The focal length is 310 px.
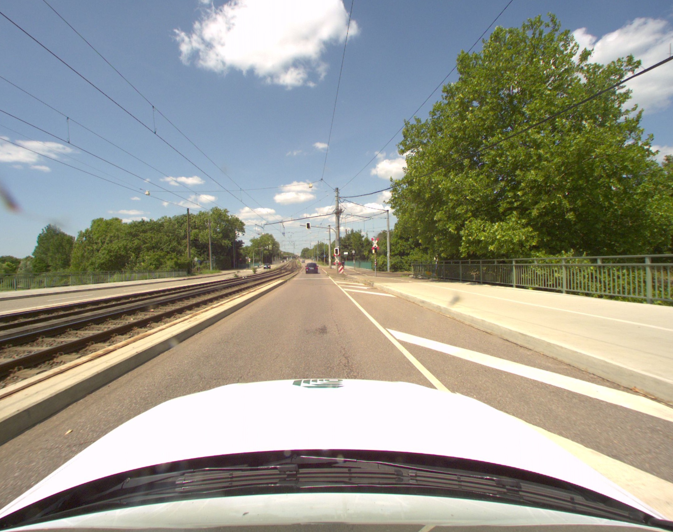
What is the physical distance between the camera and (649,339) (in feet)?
16.6

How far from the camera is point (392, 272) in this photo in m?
41.6

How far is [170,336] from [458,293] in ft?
33.7

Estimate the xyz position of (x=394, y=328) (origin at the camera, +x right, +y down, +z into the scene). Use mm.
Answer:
(1301, 1416, 7200)

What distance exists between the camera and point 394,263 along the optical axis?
41.5 m

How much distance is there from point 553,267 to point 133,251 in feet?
180

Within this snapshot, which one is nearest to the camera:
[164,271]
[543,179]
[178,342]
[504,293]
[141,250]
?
[178,342]

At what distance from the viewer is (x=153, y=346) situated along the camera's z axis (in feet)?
16.5

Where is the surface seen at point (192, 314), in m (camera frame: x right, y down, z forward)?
(-4.00, 1.32, 8.15)

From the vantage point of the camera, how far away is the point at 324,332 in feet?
22.9

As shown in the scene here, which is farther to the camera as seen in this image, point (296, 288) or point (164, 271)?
point (164, 271)

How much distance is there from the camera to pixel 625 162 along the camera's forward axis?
12.4 meters

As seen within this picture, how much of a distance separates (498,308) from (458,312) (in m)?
0.98

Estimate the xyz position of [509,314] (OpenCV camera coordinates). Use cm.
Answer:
(398, 111, 750)

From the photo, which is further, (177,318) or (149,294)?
(149,294)

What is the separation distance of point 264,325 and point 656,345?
7011 mm

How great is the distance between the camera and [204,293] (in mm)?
14955

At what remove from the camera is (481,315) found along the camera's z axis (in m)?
7.52

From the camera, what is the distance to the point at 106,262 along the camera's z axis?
43620 mm

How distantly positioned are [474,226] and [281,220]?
100 ft

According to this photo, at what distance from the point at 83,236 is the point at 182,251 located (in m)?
26.4

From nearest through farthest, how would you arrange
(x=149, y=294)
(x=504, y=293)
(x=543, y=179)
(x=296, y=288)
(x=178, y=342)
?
1. (x=178, y=342)
2. (x=504, y=293)
3. (x=543, y=179)
4. (x=149, y=294)
5. (x=296, y=288)
